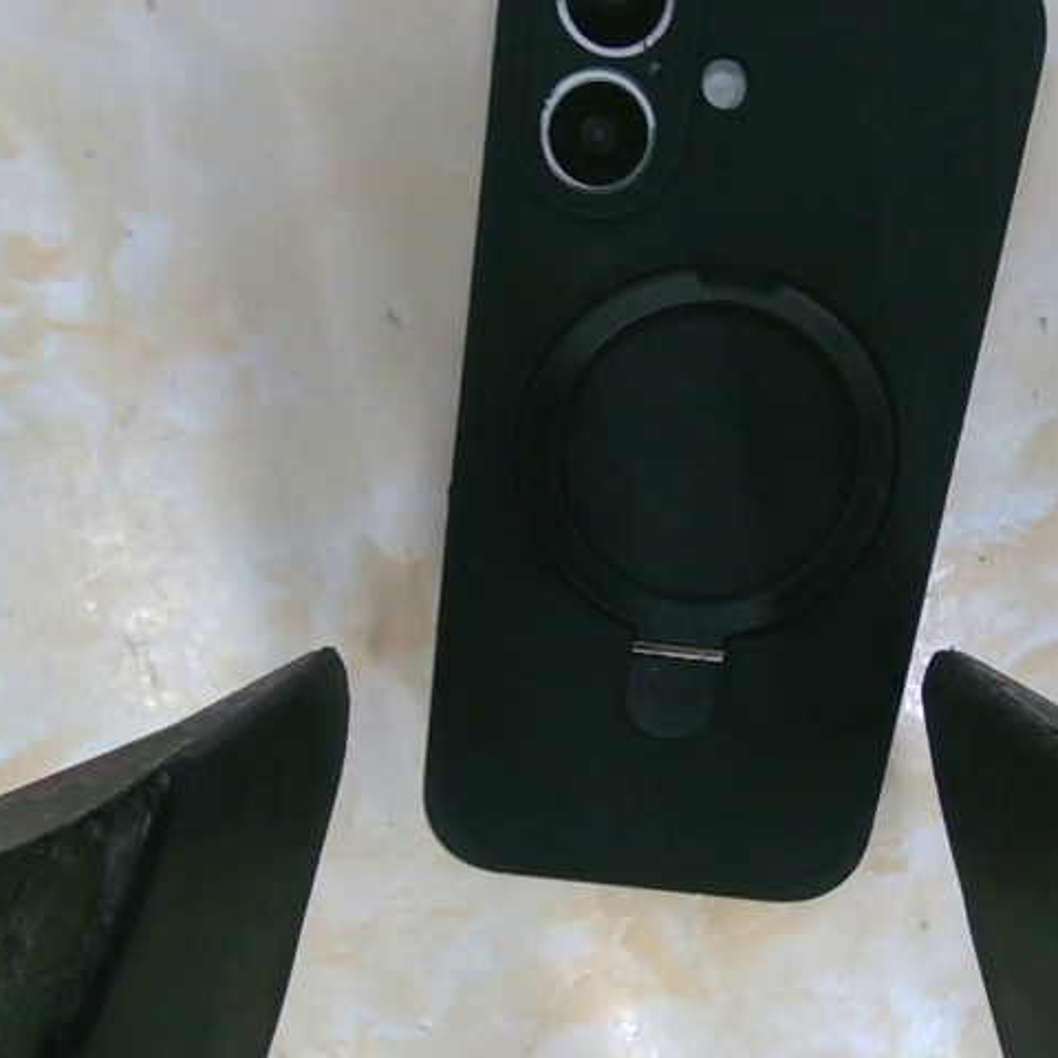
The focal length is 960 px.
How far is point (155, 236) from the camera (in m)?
0.142
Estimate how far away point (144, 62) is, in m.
0.136
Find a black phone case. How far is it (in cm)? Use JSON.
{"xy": [728, 314], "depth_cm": 13.7}
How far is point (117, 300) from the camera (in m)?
0.144
